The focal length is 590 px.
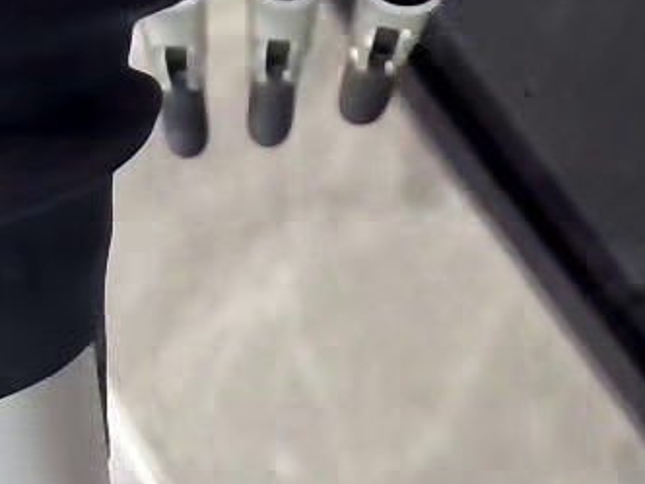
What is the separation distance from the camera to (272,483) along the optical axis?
0.162m

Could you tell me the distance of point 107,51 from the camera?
54 mm

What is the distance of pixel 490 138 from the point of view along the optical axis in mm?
207

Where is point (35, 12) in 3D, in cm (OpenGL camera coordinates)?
(-2.3, 1.9, -4.5)

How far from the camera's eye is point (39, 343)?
0.060m

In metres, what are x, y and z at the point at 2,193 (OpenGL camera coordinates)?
(-0.028, 0.004, -0.049)

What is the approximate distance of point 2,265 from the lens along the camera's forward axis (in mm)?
53

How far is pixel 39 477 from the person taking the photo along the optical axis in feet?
0.222

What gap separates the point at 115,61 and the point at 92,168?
1.1cm

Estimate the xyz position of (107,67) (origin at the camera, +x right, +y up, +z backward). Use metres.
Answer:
(-0.021, 0.017, -0.055)

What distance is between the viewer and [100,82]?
0.178ft

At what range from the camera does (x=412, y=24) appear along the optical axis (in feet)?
0.438

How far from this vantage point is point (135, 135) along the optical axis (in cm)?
6.0
